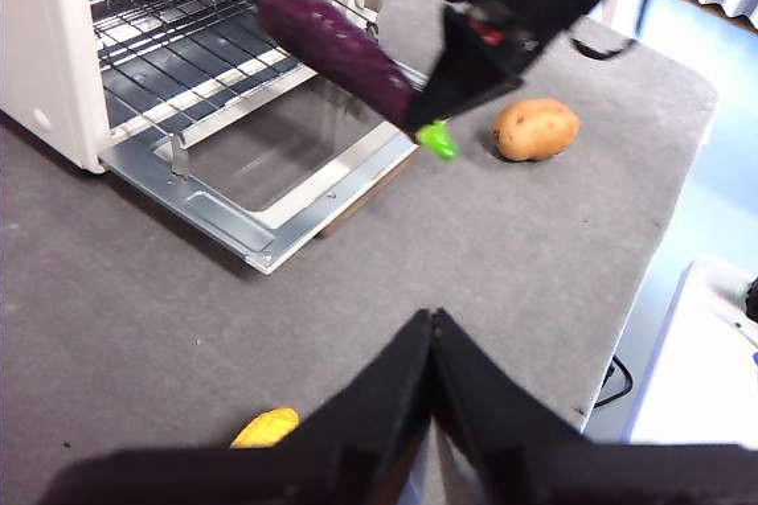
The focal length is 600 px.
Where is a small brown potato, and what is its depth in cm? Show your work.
Position in the image: (533, 128)
Opposite edges: (492, 132), (578, 126)
Apparent size = √((578 − 492)² + (132 − 126)²) = 86 px
Actual size ≈ 8.8 cm
Distance = focal length × actual size ÷ apparent size = 600 × 8.8 ÷ 86 = 61.4 cm
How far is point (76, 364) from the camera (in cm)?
37.6
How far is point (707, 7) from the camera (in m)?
3.121
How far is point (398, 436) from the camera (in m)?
0.085
